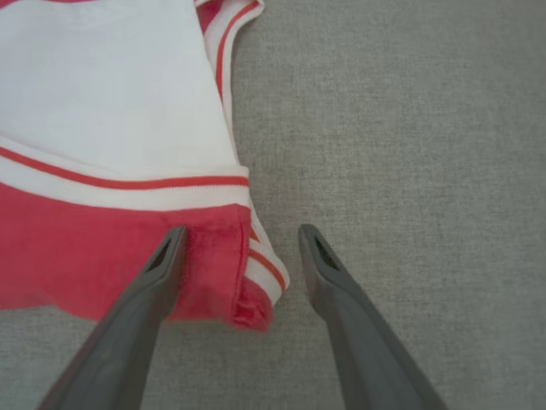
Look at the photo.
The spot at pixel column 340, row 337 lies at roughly 0.071 m from the camera.
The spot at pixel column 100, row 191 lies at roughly 0.116 m from the camera.
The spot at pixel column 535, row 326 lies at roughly 0.115 m from the camera.
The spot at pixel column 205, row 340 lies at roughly 0.108 m from the camera.
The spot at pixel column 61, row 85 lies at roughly 0.130 m from the camera.
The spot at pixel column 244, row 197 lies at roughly 0.112 m from the camera.
